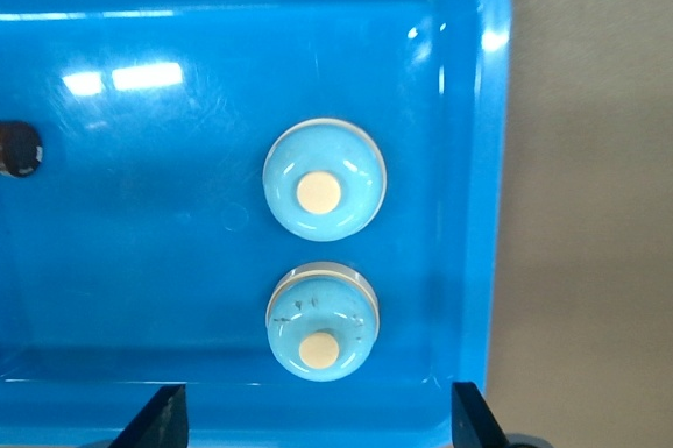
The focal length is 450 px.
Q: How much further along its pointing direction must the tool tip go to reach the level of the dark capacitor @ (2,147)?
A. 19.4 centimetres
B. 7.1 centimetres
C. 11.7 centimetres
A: B
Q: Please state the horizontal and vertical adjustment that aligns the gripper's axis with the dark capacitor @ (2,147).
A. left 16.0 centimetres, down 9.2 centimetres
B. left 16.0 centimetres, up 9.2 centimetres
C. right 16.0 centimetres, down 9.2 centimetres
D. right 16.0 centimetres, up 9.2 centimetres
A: B
